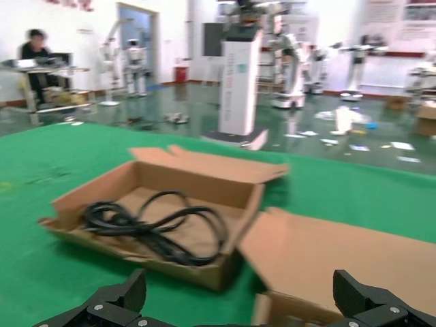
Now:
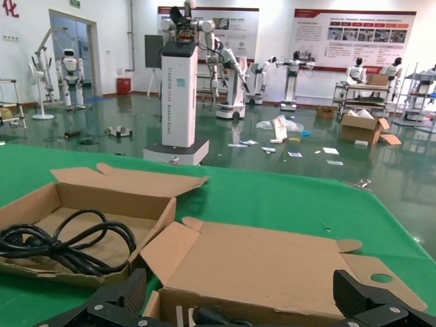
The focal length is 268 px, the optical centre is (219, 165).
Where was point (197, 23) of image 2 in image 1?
[260, 6]
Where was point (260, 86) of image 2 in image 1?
[320, 75]
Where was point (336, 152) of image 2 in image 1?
[409, 148]
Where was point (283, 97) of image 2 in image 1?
[344, 87]
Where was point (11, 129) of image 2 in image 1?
[82, 114]
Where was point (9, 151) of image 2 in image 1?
[87, 130]
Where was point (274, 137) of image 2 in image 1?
[335, 129]
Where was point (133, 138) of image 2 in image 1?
[189, 125]
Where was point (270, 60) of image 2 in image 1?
[334, 46]
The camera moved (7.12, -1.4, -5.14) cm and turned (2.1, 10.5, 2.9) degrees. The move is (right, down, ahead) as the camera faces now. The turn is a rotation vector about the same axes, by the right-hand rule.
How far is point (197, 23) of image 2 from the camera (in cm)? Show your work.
Match in image 1: (260, 6)
Lens distortion: small
Without the rotation = (260, 6) rotated by (-2.1, -10.5, -2.9) degrees = (203, 20)
Shift in x = 203 - 197 = 6 px, too small to triangulate
Depth ≈ 253.1 cm
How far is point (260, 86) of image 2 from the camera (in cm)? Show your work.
Match in image 1: (320, 75)
Lens distortion: small
Without the rotation = (320, 75) rotated by (-2.1, -10.5, -2.9) degrees = (262, 86)
Shift in x = 262 - 260 = 2 px, too small to triangulate
Depth ≈ 671.3 cm
